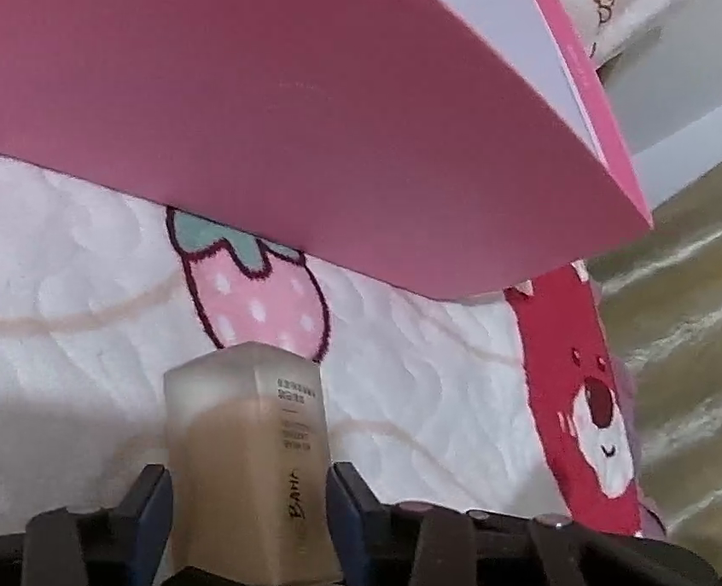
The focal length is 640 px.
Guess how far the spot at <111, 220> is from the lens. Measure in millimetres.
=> 179 mm.
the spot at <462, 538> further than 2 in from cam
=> Yes.
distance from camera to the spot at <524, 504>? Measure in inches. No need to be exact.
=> 12 in.
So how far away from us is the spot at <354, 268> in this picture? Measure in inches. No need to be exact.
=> 10 in.
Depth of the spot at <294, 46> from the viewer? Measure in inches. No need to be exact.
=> 6 in.
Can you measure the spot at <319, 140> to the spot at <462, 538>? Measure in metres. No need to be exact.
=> 0.12 m.
